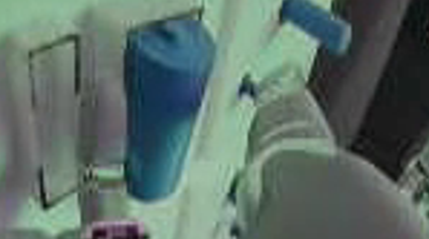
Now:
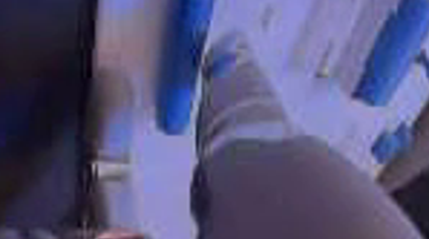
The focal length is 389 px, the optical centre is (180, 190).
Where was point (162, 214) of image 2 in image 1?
out of view
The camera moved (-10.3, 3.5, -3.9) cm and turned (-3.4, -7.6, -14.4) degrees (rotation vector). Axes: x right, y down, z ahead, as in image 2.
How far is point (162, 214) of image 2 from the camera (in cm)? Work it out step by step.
Match in image 1: out of view, so can't triangulate
Depth by eye ≈ 21.5 cm
